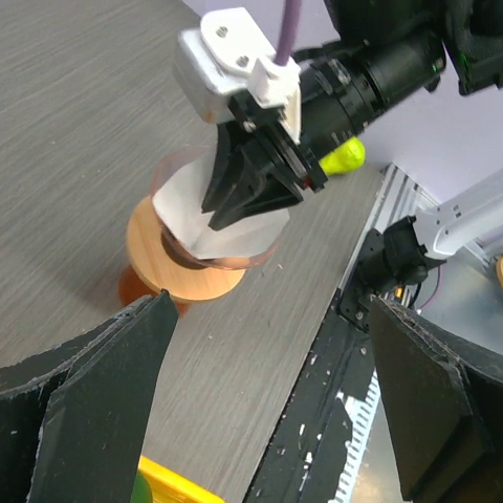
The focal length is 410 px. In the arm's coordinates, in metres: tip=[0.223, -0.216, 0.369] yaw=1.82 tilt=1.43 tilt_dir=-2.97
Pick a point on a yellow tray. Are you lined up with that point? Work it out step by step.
Yellow tray: pixel (169, 487)
Where the gripper would land if lowered straight down: (113, 426)
Gap right in the picture: about 0.050 m
Gap up in the picture: about -0.056 m
Picture right, in the arm's axes = (cos(yaw), sin(yaw)) = (cos(1.82), sin(1.82)) = (-0.247, 0.969)
Picture up, in the arm's axes = (-sin(yaw), cos(yaw)) = (-0.969, -0.247)
Move = gap right * picture right + gap up * picture up = 0.050 * (-0.247, 0.969) + (-0.056) * (-0.969, -0.247) = (0.042, 0.062) m
Target = tip + move = (0.223, -0.216) + (0.042, 0.062) = (0.265, -0.154) m
Length of the move = sqrt(0.042^2 + 0.062^2) = 0.075 m
Lined up (within 0.02 m)? 0.075 >= 0.02, so no
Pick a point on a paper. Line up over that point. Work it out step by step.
Paper: pixel (250, 236)
Where the gripper would land if lowered straight down: (113, 426)
Gap right in the picture: about 0.050 m
Gap up in the picture: about 0.118 m
Picture right, in the arm's axes = (cos(yaw), sin(yaw)) = (cos(1.82), sin(1.82)) = (-0.247, 0.969)
Picture up, in the arm's axes = (-sin(yaw), cos(yaw)) = (-0.969, -0.247)
Move = gap right * picture right + gap up * picture up = 0.050 * (-0.247, 0.969) + 0.118 * (-0.969, -0.247) = (-0.127, 0.019) m
Target = tip + move = (0.223, -0.216) + (-0.127, 0.019) = (0.096, -0.197) m
Length of the move = sqrt((-0.127)^2 + 0.019^2) = 0.128 m
Lined up before the move (within 0.02 m)? 0.128 >= 0.02, so no
